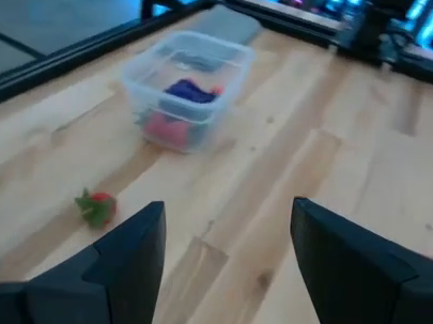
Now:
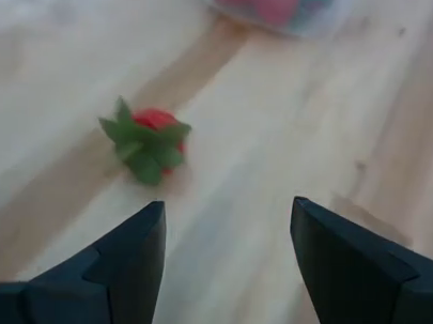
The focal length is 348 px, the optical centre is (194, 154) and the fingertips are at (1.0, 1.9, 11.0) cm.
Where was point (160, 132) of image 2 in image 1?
[104, 203]
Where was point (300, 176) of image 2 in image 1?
[178, 227]
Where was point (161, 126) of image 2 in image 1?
[104, 201]
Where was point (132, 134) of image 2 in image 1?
[89, 204]
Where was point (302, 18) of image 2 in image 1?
[191, 144]
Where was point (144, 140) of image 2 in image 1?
[95, 207]
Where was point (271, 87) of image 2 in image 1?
[170, 181]
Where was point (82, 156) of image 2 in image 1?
[64, 217]
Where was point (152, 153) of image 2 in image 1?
[99, 213]
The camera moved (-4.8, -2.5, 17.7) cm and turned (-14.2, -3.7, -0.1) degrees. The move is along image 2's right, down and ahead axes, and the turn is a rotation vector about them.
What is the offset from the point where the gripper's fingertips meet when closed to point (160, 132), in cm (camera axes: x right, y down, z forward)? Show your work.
In image 1: (104, 203)
Lens distortion: small
With the camera's turn undone = (104, 203) rotated by (14.2, 3.7, 0.1) degrees = (128, 116)
Disparity in x = 128 − 160 = -32 px
Pixels from centre = 128 − 194 = -66 px
Depth = (focal length × move right − pixels from centre × move ahead) / disparity = (348 × (-4.8) − (-66) × 17.7) / (-32) = (-1670.4 − (-1168.2)) / (-32) = -502.2 / (-32) = 15.7 cm
Right of the camera = (x − centre x) × depth / focal length = (160 − 194) × 15.7 / 348 = -1.5 cm
Down from the camera = (y − centre y) × depth / focal length = (132 − 154) × 15.7 / 348 = -1.0 cm
Offset = (right, down, depth) − fingertips = (-1.5, -1.0, 15.7) − (1.0, 1.9, 11.0) = (-2.5, -2.9, 4.7) cm
If I closed now, would that point be between the fingertips? no
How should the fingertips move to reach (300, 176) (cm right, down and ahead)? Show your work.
In image 1: (178, 227)
Lens distortion: small
With the camera's turn undone = (178, 227) rotated by (14.2, 3.7, 0.1) degrees = (201, 140)
Disparity in x = 201 − 300 = -99 px
Pixels from centre = 201 − 194 = 7 px
Depth = (focal length × move right − pixels from centre × move ahead) / disparity = (348 × (-4.8) − 7 × 17.7) / (-99) = (-1670.4 − 123.9) / (-99) = -1794.3 / (-99) = 18.1 cm
Right of the camera = (x − centre x) × depth / focal length = (300 − 194) × 18.1 / 348 = 5.5 cm
Down from the camera = (y − centre y) × depth / focal length = (176 − 154) × 18.1 / 348 = 1.1 cm
Offset = (right, down, depth) − fingertips = (5.5, 1.1, 18.1) − (1.0, 1.9, 11.0) = (4.5, -0.8, 7.1) cm
If I closed now, would that point be between the fingertips? no
